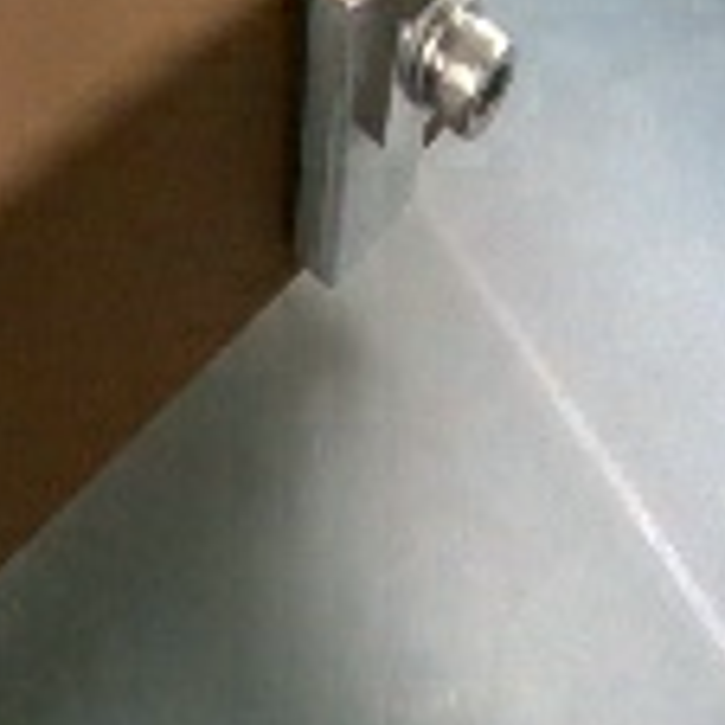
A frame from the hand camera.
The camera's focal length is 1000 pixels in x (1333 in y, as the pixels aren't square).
Of the two, point (375, 99) and point (420, 689), the one nearest the camera is point (375, 99).
From the camera's viewpoint, the closer of point (240, 413) and point (522, 189) is point (240, 413).
For point (689, 163) versus point (266, 612), closer to the camera is point (266, 612).
The distance from point (259, 304) to point (240, 413) is 3.1 cm.
Looking through the camera, point (259, 304) is about 15.5 cm away.
Between point (375, 99) and point (266, 612), the distance is 6.7 cm.
From point (689, 163) to point (420, 689) it is 11.8 cm.
